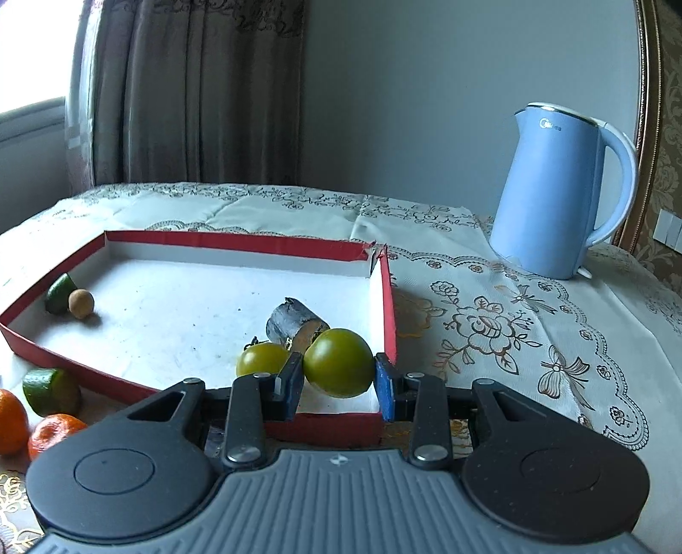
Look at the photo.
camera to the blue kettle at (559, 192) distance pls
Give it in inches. 13 in
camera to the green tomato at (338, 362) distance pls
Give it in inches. 5 in
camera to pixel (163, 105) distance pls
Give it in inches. 28 in
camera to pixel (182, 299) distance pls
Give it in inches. 10 in
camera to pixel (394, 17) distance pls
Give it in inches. 33 in
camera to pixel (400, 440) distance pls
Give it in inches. 6 in
